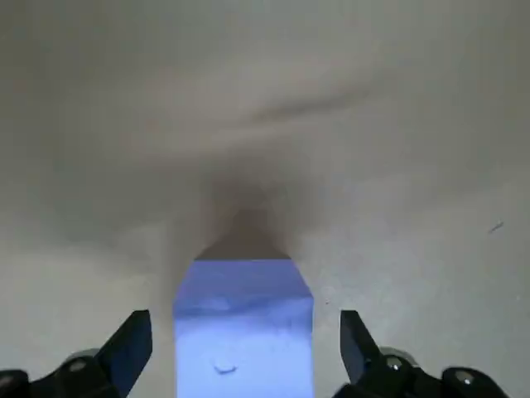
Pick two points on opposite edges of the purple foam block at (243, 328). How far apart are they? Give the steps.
Actual span: about 5.6 cm
Edge pixels: (175, 329), (311, 328)
Apparent span = sqrt((311 - 175)^2 + (329 - 328)^2) = 136 px
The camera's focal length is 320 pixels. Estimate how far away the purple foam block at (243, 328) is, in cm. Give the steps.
Distance from the camera = focal length * actual span / apparent span = 320 * 5.6 / 136 = 13.2 cm
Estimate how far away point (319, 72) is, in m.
0.184
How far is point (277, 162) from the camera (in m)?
0.187
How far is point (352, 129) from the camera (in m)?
0.188
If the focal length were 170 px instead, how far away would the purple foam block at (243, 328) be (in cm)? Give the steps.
Distance from the camera = focal length * actual span / apparent span = 170 * 5.6 / 136 = 7.0 cm
